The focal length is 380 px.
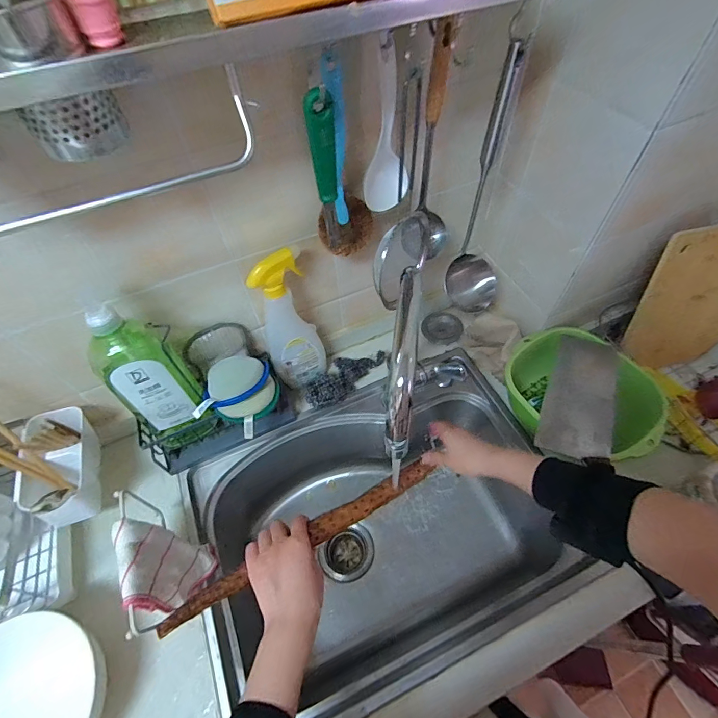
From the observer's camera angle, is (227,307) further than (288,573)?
Yes

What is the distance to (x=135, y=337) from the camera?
50.2 cm

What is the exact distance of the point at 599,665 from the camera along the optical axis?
1049 millimetres

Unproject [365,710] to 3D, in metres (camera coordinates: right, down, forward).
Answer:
(0.008, 0.437, 0.476)

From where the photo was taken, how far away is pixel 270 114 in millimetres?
425

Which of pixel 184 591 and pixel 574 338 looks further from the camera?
pixel 574 338

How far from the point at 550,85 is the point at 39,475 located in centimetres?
86.0

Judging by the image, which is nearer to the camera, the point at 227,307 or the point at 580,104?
the point at 580,104

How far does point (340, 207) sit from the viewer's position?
502mm

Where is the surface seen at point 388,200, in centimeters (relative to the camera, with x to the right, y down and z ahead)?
(3.9, -21.1, 50.9)

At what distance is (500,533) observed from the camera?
735mm

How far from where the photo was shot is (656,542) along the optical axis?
0.305 metres

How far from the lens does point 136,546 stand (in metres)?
0.464

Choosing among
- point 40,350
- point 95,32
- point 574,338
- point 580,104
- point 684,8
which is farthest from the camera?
point 574,338

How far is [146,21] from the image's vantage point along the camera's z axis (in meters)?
0.297

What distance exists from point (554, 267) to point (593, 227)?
0.090 metres

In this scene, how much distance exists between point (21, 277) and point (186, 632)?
50.4 cm

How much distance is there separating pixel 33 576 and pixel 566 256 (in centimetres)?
86.1

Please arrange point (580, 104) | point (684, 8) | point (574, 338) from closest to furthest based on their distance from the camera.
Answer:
point (684, 8), point (580, 104), point (574, 338)

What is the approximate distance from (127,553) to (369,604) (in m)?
0.451

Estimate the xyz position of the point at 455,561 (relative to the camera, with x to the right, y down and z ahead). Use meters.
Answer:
(0.184, 0.389, 0.734)

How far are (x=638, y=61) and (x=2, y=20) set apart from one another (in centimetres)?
53.4

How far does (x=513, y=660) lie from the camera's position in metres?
0.510
